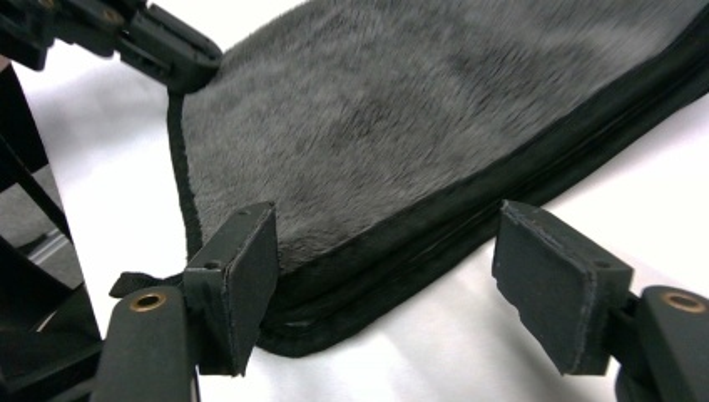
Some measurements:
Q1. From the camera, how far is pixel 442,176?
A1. around 0.13 m

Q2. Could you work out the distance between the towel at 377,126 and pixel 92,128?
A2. around 0.19 m

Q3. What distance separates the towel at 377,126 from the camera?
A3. around 0.15 m

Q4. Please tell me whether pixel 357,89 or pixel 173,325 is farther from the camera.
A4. pixel 357,89

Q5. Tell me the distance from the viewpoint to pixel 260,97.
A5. around 0.17 m

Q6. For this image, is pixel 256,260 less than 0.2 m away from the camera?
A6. yes

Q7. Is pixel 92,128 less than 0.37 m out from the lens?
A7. yes

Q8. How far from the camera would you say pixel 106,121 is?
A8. around 0.22 m

